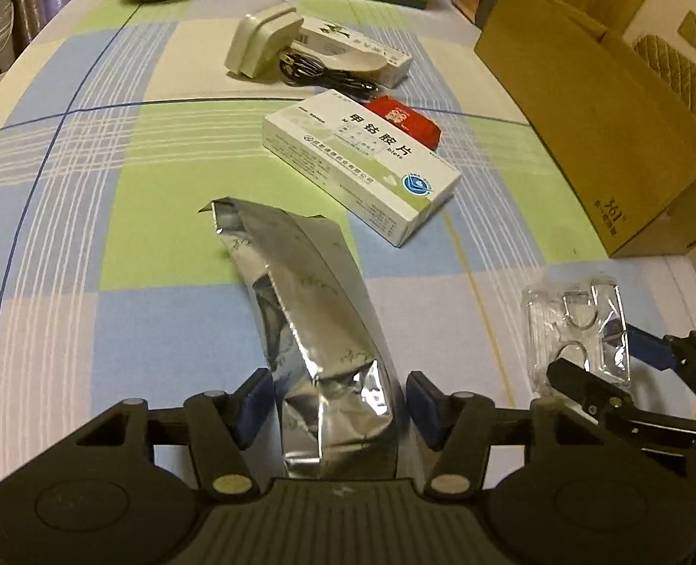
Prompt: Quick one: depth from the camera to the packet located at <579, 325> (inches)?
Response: 7.7 inches

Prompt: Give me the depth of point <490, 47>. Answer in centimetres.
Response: 37.9 centimetres

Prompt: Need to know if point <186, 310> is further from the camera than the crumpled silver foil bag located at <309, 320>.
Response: yep

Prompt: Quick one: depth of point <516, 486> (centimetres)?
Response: 5.5 centimetres

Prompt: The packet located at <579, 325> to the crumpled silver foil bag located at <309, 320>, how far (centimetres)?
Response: 17.0 centimetres

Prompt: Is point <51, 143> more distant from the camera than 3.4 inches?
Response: yep

